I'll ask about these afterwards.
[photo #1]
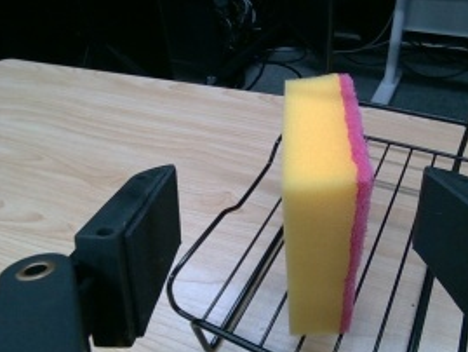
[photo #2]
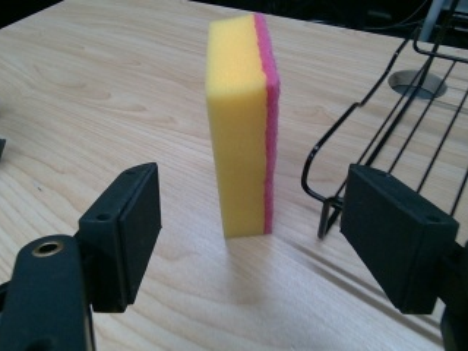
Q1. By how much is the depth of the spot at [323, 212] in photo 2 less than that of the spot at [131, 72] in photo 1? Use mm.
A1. 1435 mm

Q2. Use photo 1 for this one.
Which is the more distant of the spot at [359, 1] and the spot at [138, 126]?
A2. The spot at [359, 1]

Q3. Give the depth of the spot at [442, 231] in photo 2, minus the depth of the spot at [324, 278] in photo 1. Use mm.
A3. -85 mm

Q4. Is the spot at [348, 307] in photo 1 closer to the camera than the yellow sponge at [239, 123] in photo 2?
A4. No

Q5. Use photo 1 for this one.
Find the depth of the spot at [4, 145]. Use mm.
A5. Approx. 437 mm

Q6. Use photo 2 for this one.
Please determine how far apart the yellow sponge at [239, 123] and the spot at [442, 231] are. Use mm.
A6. Approx. 85 mm

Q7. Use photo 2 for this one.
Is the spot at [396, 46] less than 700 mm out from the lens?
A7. Yes

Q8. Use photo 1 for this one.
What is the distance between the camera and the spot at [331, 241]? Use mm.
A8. Approx. 135 mm

